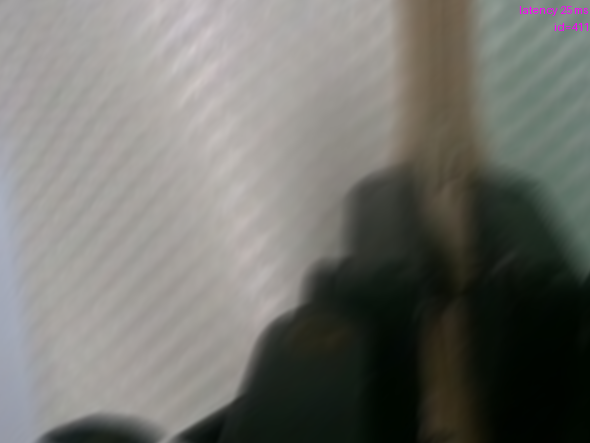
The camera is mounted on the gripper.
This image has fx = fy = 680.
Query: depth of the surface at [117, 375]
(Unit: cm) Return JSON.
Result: {"value_cm": 13.6}
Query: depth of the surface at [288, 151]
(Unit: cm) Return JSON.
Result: {"value_cm": 12.4}
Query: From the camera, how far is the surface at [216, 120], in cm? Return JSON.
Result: {"value_cm": 12.3}
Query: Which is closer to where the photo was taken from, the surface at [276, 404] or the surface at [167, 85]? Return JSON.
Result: {"value": "surface at [276, 404]"}
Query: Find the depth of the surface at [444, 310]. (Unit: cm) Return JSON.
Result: {"value_cm": 9.5}
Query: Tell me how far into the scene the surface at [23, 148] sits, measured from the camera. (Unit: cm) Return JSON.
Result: {"value_cm": 13.4}
